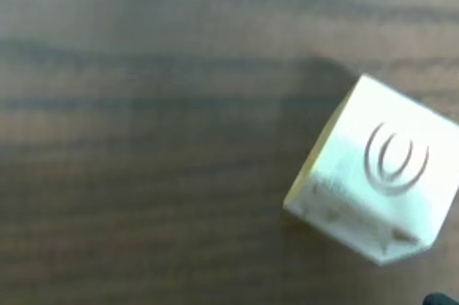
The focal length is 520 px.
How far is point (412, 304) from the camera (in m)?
0.135
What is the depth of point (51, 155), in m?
0.143
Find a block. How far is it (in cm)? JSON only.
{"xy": [379, 180], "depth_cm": 11.5}
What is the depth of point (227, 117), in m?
0.150
